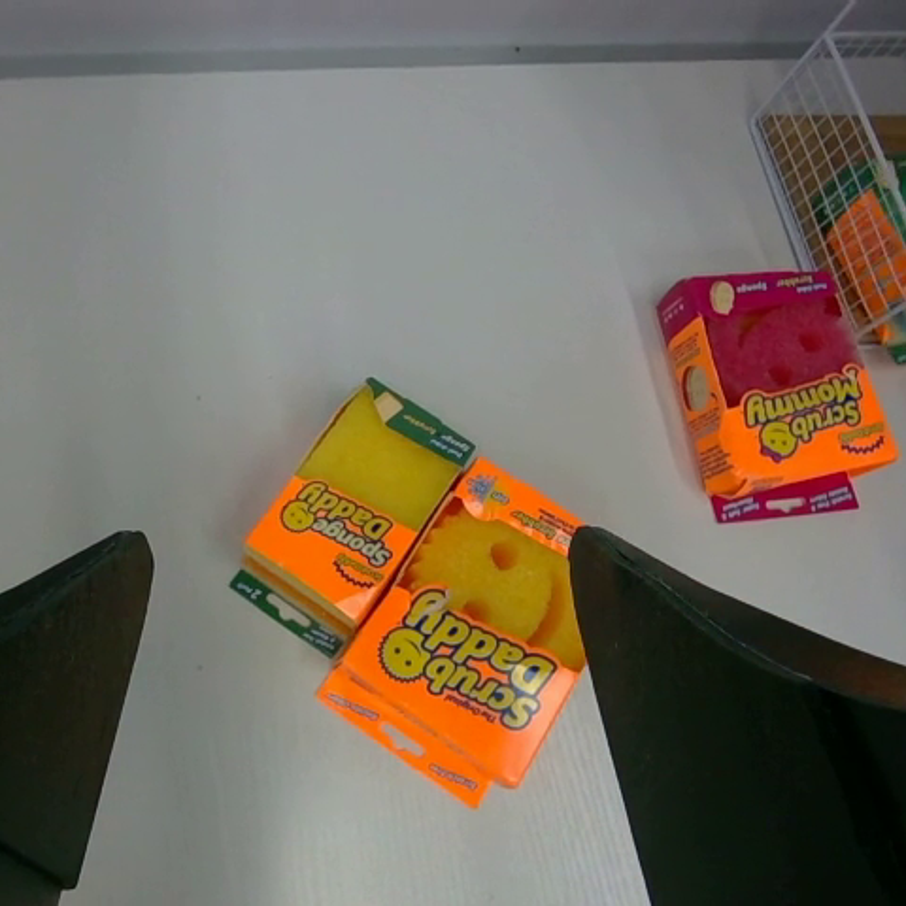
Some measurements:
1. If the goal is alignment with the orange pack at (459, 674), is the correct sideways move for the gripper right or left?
Right.
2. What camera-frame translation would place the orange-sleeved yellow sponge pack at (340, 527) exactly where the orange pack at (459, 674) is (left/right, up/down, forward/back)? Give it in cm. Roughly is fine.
Right 6cm, down 7cm, back 1cm.
